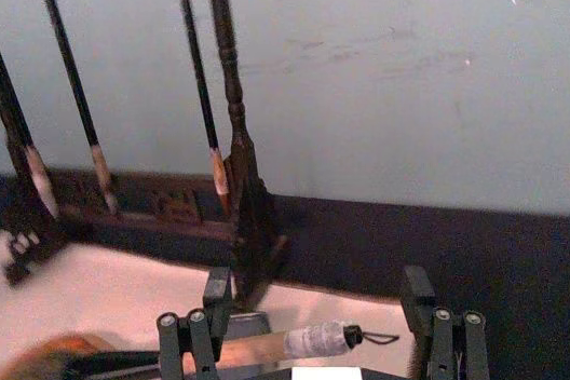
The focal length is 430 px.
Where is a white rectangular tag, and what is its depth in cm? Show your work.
Location: (341, 377)
Opposite edges: (292, 379), (362, 379)
Span in the image = 362 - 292 = 70 px
True span ≈ 1.6 cm
Depth = focal length × true span / span in the image = 430 × 1.6 / 70 = 9.8 cm
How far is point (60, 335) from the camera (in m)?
0.348
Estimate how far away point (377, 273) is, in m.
0.370
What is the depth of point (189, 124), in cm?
54.1
